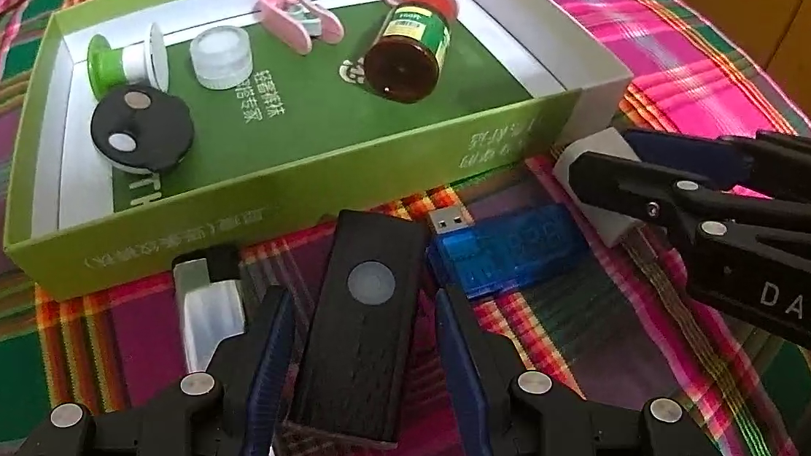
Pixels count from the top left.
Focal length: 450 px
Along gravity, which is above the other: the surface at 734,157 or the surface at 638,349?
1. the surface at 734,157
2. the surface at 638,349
1
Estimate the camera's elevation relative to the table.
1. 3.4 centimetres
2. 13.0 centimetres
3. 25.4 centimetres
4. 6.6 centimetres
2
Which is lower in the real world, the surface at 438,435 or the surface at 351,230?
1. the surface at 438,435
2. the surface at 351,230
1
